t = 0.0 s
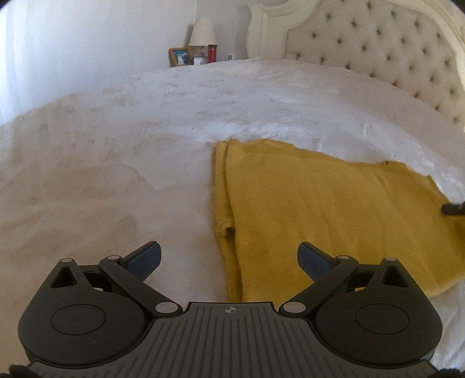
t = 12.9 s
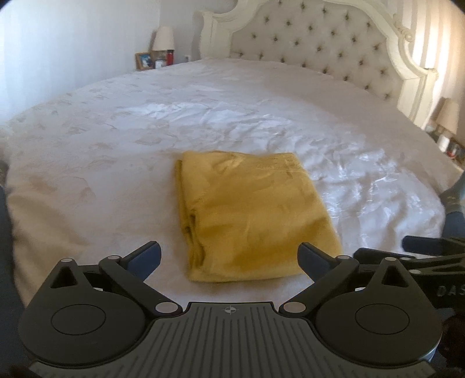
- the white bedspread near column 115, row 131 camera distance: 371mm
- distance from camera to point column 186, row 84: 708mm
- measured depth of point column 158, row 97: 556mm
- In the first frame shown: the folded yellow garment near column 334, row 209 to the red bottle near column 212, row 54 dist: 1262mm
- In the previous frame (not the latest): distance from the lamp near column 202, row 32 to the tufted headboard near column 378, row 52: 1070mm
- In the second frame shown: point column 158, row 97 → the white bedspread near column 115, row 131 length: 243mm
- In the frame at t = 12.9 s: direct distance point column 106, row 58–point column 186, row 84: 959mm
